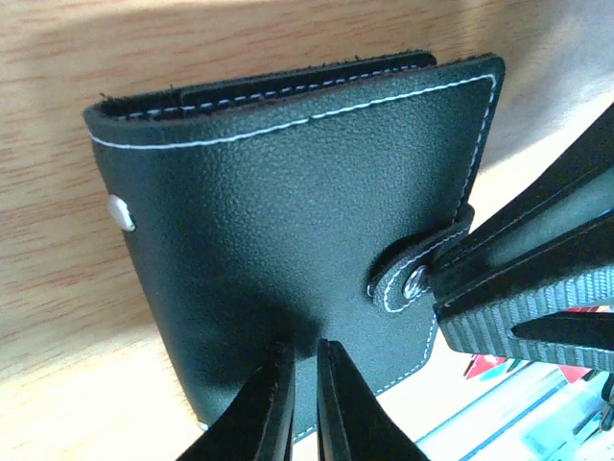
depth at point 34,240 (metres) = 0.066
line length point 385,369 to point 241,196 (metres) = 0.087
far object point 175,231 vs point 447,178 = point 447,178
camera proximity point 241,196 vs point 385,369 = point 241,196
